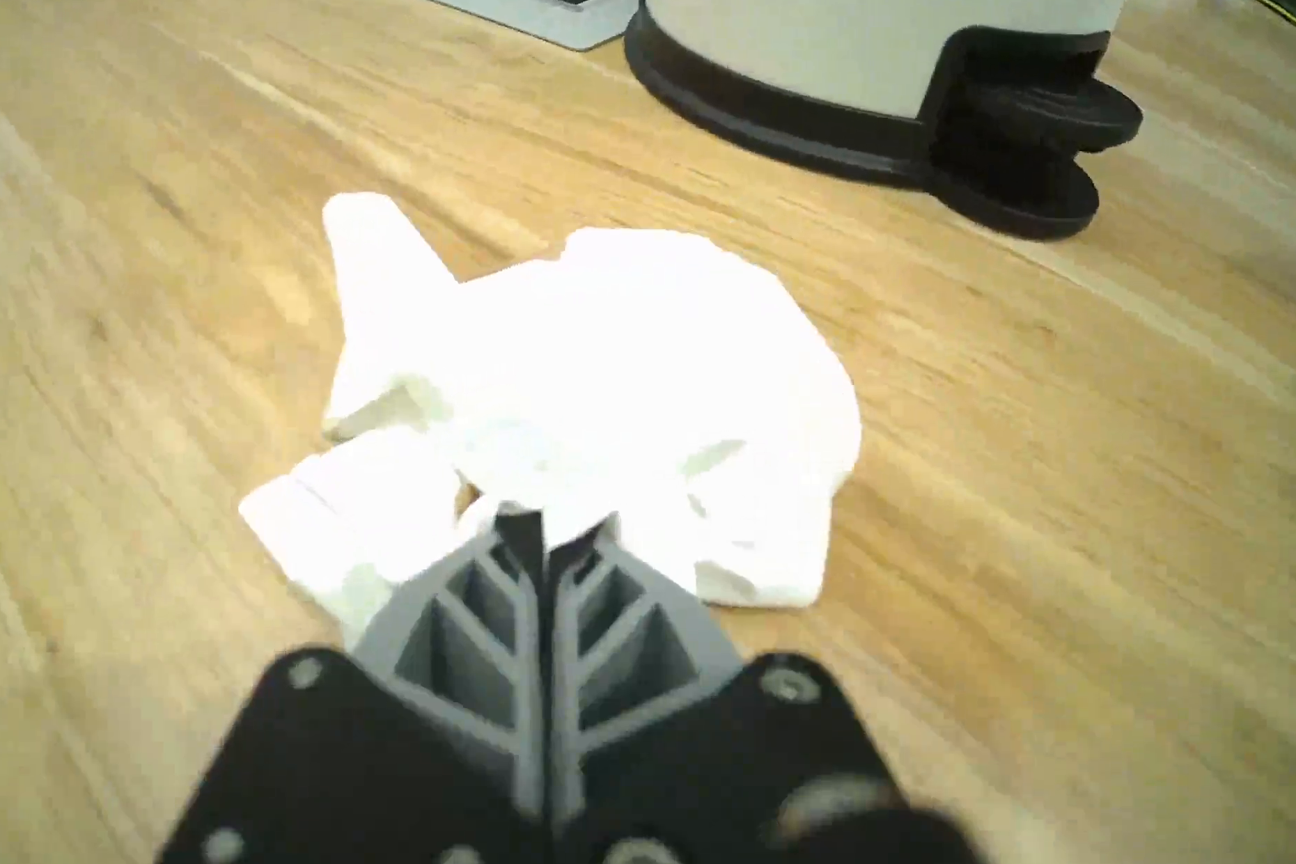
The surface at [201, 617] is 0.00 m above the work surface.
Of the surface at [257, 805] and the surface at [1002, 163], the surface at [257, 805] is higher.
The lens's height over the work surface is 0.11 m.
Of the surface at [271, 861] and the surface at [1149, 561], the surface at [271, 861] is higher.
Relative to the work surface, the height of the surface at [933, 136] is 0.02 m.
